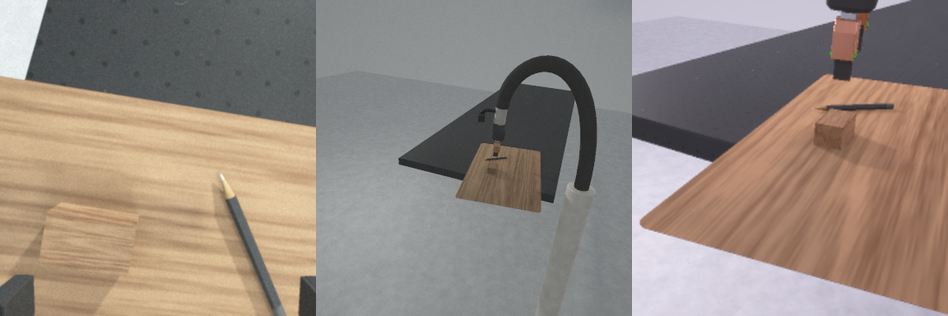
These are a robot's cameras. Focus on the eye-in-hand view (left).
* **depth reading for the block at (x=88, y=239):** 15.7 cm
* **the point at (x=134, y=269) depth (from camera):** 18.3 cm
* **viewer distance to the point at (x=299, y=111):** 17.8 cm
* **the point at (x=175, y=24) depth value:** 17.4 cm
* **distance camera to the pencil at (x=252, y=249):** 17.5 cm
* **the point at (x=154, y=66) depth (from camera):** 17.6 cm
* **distance camera to the point at (x=108, y=178):** 17.9 cm
* **estimated depth of the point at (x=260, y=61):** 17.6 cm
